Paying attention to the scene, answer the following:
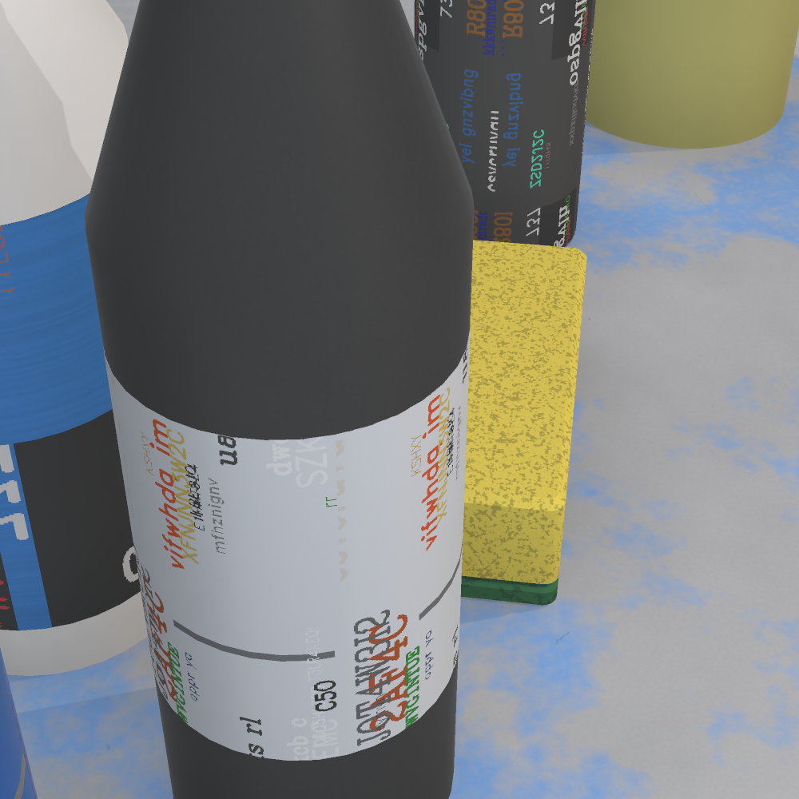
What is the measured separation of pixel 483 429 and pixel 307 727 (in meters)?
0.11

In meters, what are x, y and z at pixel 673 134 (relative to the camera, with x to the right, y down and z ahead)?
(0.098, -0.095, 0.523)

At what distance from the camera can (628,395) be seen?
1.354 feet

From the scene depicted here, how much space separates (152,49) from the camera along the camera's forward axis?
19.9cm

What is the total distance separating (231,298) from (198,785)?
0.389 ft

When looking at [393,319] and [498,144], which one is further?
[498,144]

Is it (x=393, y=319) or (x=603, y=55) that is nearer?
(x=393, y=319)

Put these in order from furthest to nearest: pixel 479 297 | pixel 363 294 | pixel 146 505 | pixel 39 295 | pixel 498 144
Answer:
pixel 498 144 → pixel 479 297 → pixel 39 295 → pixel 146 505 → pixel 363 294

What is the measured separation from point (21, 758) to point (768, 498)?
222 mm

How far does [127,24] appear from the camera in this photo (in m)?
2.38

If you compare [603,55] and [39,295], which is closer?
[39,295]

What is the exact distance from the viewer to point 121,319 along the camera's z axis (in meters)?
0.22

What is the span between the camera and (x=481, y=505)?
13.02 inches

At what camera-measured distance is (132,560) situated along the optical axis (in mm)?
325

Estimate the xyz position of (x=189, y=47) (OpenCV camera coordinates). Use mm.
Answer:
(-28, -47, 194)

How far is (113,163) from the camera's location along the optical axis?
21.0 centimetres

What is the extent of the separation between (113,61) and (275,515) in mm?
96

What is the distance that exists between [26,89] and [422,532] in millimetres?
102

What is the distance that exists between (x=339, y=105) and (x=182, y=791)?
0.15 metres

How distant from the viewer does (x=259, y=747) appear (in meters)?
0.26

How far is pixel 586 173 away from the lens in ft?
1.68

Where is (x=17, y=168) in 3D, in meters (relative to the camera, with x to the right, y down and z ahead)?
(-0.067, -0.040, 0.257)

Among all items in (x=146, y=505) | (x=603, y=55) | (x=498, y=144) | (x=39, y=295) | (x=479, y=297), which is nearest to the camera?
(x=146, y=505)
